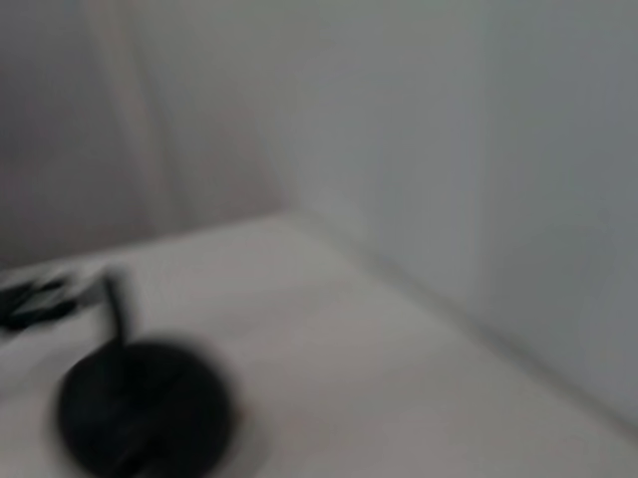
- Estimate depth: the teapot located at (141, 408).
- 15.7 inches
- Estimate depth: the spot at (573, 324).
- 17.7 inches
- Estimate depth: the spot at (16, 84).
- 43.6 inches
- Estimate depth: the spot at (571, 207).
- 16.7 inches
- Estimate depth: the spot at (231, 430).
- 17.0 inches
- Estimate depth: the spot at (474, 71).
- 18.3 inches
